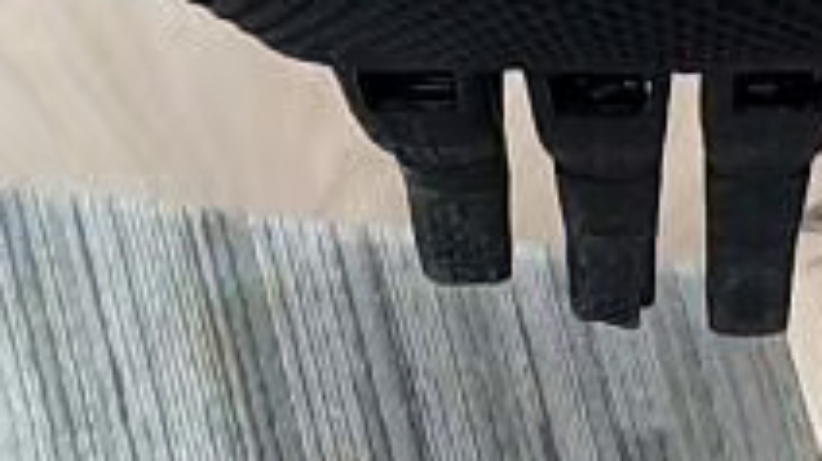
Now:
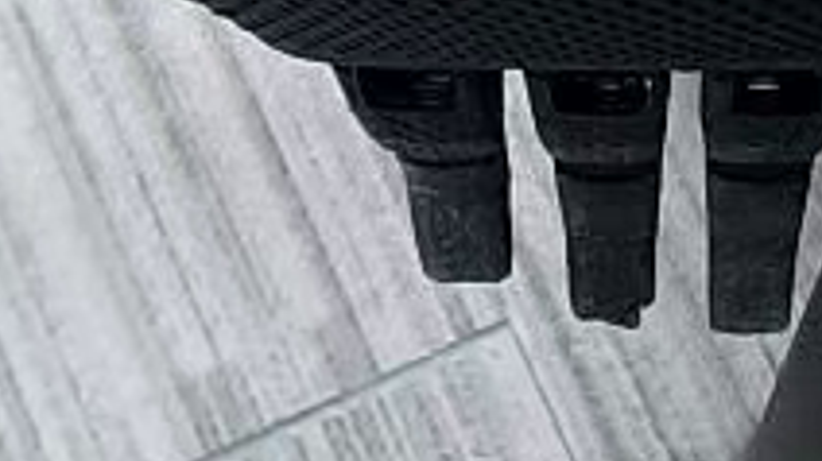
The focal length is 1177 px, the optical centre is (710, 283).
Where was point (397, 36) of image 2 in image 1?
on the gripper
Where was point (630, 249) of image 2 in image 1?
on the gripper
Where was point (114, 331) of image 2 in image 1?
out of view
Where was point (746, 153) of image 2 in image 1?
on the gripper
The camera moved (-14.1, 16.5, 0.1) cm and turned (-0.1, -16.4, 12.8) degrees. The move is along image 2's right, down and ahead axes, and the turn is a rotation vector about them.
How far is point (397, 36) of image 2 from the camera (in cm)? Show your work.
In image 1: it moves with the camera, so can't triangulate
Depth by eye ≈ 8.6 cm
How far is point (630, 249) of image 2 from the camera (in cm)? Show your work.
In image 1: it moves with the camera, so can't triangulate
Depth by eye ≈ 17.2 cm
